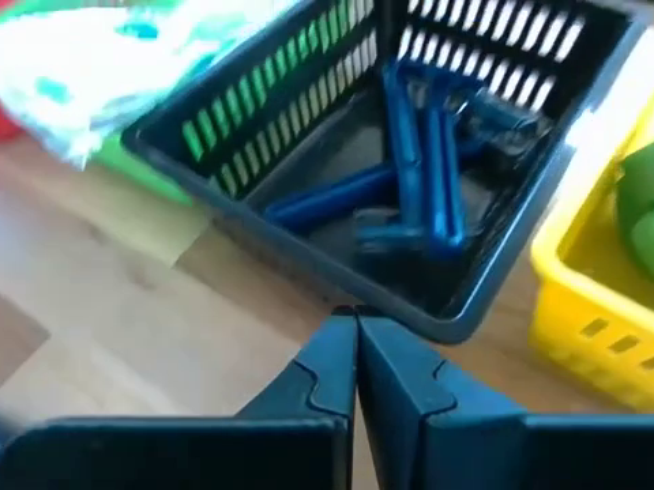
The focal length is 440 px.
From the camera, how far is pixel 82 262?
18.0cm

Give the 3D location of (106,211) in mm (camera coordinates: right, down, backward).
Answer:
(-98, -15, -195)

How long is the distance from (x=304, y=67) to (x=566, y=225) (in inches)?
4.77

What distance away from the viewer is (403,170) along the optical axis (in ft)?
0.560

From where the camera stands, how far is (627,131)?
123 mm

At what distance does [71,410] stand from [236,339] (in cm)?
5.8

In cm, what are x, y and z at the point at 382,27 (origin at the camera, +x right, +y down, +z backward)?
(2.6, -10.3, -20.9)

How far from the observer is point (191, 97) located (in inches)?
5.59

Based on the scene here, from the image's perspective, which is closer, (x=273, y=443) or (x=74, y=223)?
(x=273, y=443)

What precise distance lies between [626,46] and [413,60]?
91mm

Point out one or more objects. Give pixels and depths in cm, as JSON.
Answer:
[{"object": "black basket", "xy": [281, 129], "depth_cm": 18.3}, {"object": "yellow basket", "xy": [582, 320], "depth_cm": 10.8}]

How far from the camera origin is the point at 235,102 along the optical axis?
6.22 inches

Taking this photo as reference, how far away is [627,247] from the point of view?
0.487 feet

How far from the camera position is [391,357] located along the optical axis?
0.076 metres

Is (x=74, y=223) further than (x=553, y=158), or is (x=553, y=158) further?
(x=74, y=223)

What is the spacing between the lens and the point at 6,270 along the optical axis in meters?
0.180

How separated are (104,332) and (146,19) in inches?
4.86

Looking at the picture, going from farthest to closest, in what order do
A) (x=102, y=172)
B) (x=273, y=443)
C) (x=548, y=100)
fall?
(x=102, y=172), (x=548, y=100), (x=273, y=443)
